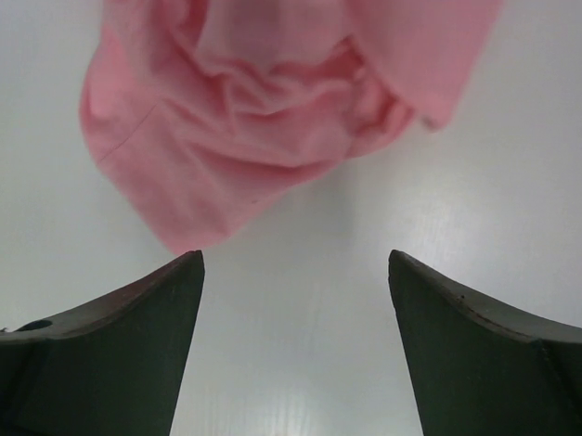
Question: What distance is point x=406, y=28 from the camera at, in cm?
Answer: That's 20.6 cm.

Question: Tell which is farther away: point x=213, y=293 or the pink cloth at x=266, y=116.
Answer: Point x=213, y=293 is further.

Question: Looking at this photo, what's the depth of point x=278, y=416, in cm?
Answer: Somewhere near 28.7 cm.

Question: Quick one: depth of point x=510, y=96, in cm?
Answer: That's 22.5 cm.

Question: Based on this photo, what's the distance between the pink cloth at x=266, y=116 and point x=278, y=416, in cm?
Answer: It's about 22.6 cm.

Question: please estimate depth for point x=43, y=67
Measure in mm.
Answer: Point x=43, y=67 sits about 264 mm away.

